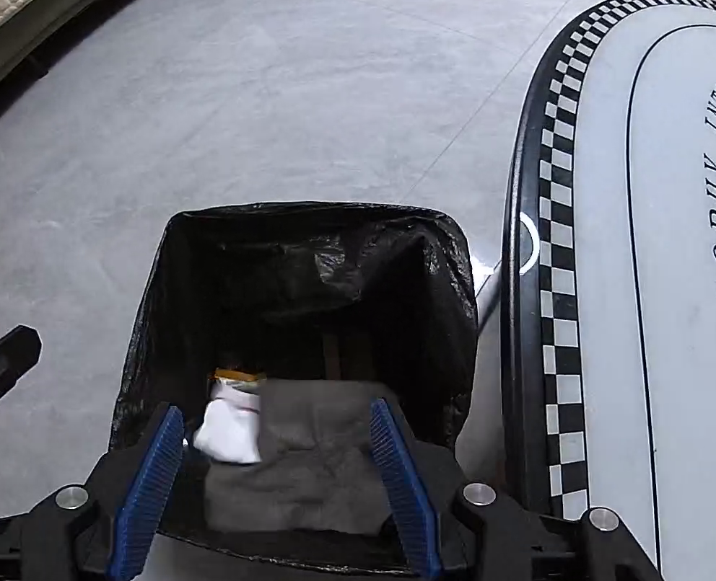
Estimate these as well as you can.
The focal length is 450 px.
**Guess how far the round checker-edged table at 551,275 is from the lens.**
18.7 cm

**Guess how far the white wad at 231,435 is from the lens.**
48.7 cm

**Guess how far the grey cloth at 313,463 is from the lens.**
47.9 cm

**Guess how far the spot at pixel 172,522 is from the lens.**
36.5 cm

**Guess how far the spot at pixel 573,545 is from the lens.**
7.1 cm

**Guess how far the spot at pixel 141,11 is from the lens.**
114.4 cm

